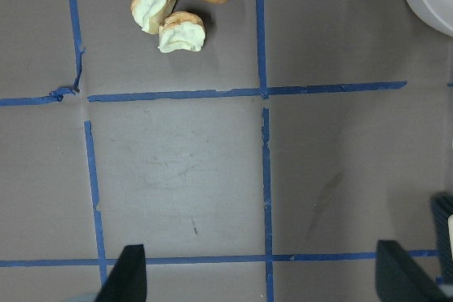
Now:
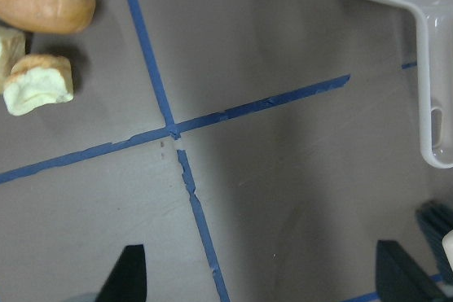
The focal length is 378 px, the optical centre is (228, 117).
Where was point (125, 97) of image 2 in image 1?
[235, 59]
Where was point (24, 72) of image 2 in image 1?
[179, 23]
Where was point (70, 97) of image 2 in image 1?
[198, 48]
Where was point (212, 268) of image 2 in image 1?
[265, 202]
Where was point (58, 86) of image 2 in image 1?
[197, 39]
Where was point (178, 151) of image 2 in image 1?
[263, 109]
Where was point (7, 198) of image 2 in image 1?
[128, 113]
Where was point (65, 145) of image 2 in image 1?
[181, 84]
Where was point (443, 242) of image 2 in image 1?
[448, 220]
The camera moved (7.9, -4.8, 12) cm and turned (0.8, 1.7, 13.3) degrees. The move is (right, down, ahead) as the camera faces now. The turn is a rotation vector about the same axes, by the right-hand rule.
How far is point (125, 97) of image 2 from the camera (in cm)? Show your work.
In image 1: (235, 59)
Lens distortion: small
Corrected for the turn = (235, 59) rotated by (-0.8, -1.7, -13.3) degrees = (211, 66)
Disparity in x = 211 − 125 = 86 px
Pixels from centre = 211 − 228 = -17 px
Depth = (focal length × move right − pixels from centre × move ahead) ÷ disparity = (378 × 7.9 − (-17) × 12) ÷ 86 = (2986.2 − (-204)) ÷ 86 = 3190.2 ÷ 86 = 37.1 cm
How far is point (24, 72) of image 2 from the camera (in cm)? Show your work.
In image 1: (179, 23)
Lens distortion: small
Corrected for the turn = (179, 23) rotated by (-0.8, -1.7, -13.3) degrees = (148, 43)
Disparity in x = 148 − 24 = 124 px
Pixels from centre = 148 − 228 = -80 px
Depth = (focal length × move right − pixels from centre × move ahead) ÷ disparity = (378 × 7.9 − (-80) × 12) ÷ 124 = (2986.2 − (-960)) ÷ 124 = 3946.2 ÷ 124 = 31.8 cm
